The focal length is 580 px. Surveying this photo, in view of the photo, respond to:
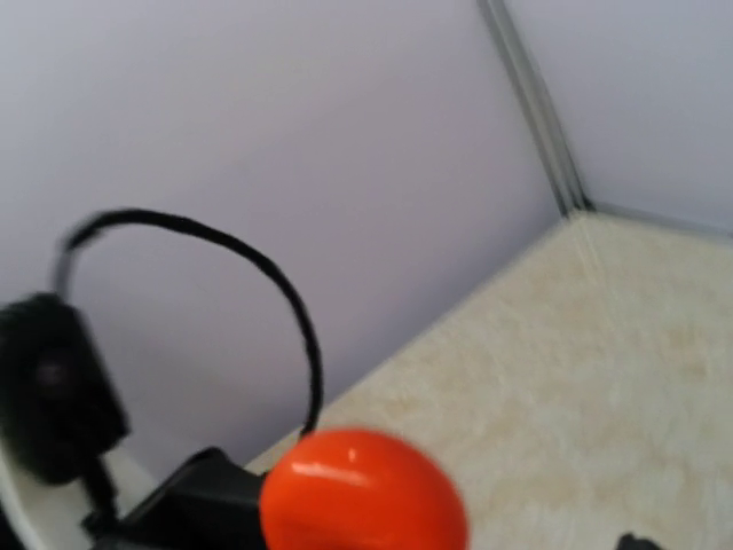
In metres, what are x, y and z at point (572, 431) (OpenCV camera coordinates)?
(0.197, 0.145, 0.518)

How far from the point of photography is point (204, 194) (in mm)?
660

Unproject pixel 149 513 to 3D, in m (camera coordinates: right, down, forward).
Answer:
(-0.066, 0.074, 0.169)

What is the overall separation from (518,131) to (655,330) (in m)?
0.383

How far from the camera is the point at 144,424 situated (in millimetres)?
688

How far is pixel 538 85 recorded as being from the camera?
801mm

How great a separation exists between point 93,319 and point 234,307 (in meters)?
0.168

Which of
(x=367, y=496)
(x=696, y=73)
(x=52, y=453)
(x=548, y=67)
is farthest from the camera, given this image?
(x=548, y=67)

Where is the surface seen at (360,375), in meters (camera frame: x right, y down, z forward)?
(-0.001, 0.138, 0.805)

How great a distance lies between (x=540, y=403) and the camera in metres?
0.567

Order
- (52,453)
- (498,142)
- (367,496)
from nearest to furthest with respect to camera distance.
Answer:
(367,496)
(52,453)
(498,142)

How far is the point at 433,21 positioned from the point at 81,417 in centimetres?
70.9

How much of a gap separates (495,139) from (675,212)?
27.0 centimetres

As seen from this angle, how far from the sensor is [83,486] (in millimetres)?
171

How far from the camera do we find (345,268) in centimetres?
75.9

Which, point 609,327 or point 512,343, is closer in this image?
point 609,327

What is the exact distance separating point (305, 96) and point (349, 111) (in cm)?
6.1

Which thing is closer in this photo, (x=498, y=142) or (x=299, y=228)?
(x=299, y=228)

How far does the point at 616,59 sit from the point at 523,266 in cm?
30.1

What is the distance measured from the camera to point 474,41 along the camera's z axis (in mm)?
769

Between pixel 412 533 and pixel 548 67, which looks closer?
pixel 412 533

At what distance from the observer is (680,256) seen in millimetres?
647

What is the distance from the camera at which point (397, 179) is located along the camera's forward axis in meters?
0.764
